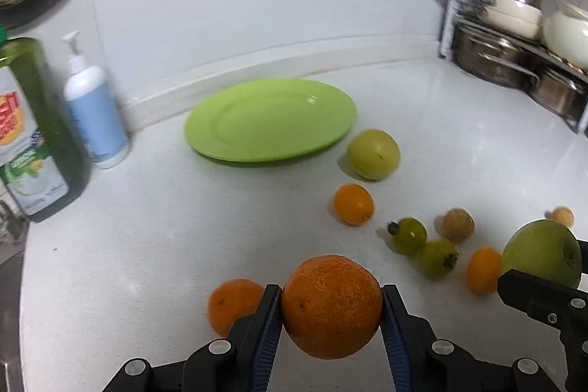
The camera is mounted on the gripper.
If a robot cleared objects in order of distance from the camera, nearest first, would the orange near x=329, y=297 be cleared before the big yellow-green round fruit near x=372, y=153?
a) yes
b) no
a)
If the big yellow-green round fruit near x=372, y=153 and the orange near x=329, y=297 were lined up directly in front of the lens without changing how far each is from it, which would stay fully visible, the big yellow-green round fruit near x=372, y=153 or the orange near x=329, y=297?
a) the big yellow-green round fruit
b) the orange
b)
